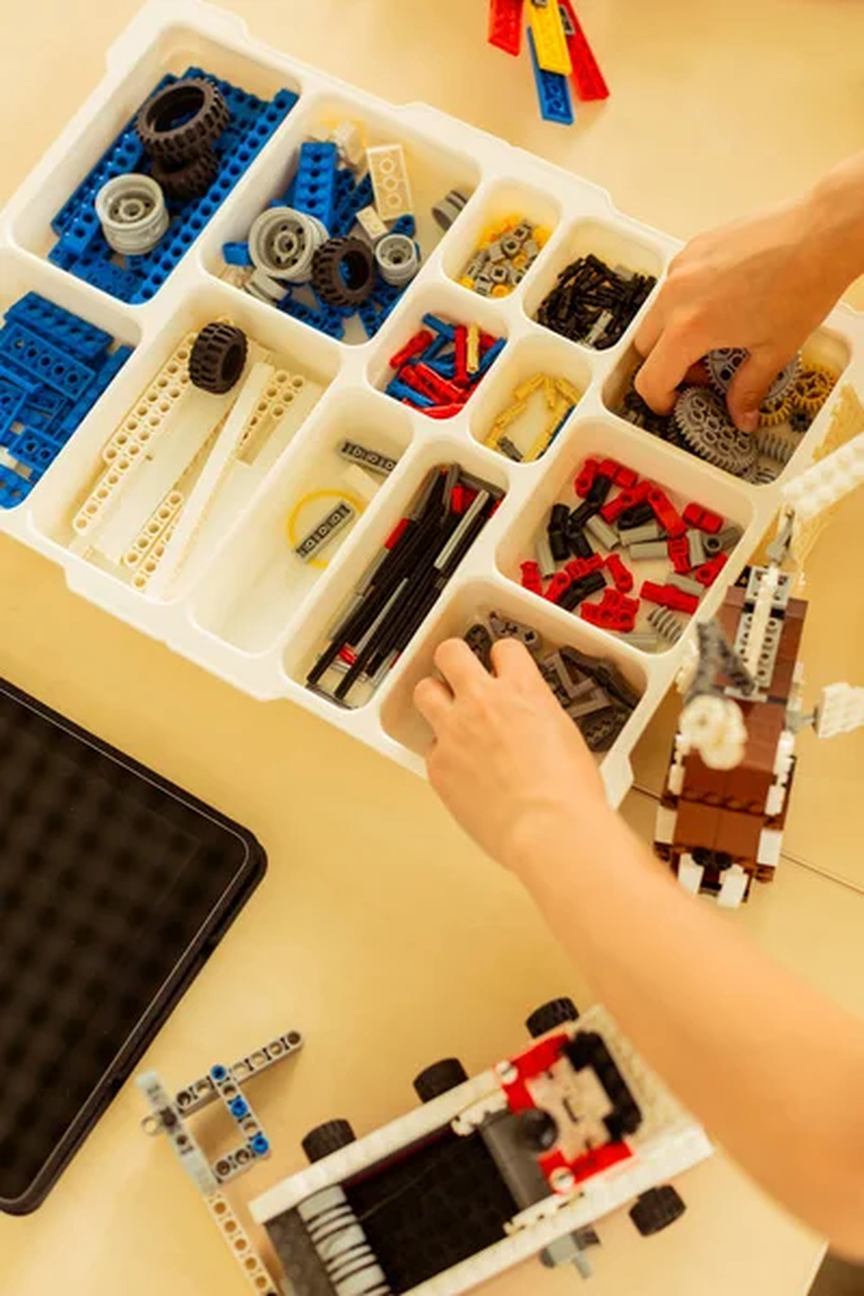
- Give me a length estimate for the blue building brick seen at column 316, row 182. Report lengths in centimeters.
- 4.4 centimeters
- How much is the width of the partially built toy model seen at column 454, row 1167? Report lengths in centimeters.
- 9.7 centimeters
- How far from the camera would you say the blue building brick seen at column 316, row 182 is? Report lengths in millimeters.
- 1025 millimeters
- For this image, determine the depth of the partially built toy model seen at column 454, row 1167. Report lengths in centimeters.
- 86.4 centimeters
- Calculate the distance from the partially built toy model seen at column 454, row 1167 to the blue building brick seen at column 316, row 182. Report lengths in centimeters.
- 50.4 centimeters
